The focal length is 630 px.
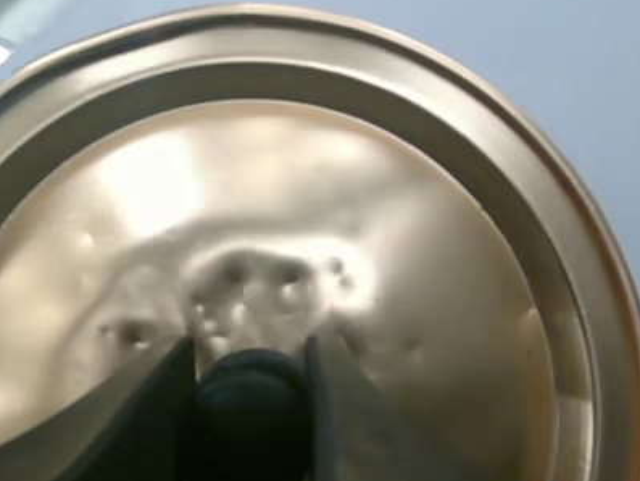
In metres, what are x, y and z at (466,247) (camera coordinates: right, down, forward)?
(0.033, 0.001, 0.140)

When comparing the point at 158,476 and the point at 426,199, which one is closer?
the point at 158,476

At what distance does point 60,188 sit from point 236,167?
40 mm

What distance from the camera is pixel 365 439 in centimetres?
8.4

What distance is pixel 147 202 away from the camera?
139mm

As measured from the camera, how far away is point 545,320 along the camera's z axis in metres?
0.140

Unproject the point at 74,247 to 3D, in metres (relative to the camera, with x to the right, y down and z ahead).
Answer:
(-0.054, 0.002, 0.139)

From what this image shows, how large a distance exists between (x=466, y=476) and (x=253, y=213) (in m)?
0.079

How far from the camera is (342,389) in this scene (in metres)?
0.103

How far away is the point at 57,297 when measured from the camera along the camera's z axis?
0.139 m

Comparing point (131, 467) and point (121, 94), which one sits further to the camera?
point (121, 94)

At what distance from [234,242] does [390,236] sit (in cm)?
3.5

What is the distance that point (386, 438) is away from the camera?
85 millimetres

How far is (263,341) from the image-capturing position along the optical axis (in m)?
0.138

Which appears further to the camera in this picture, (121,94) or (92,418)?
(121,94)

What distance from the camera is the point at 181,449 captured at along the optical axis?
4.62 inches

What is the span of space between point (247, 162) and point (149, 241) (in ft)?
0.092
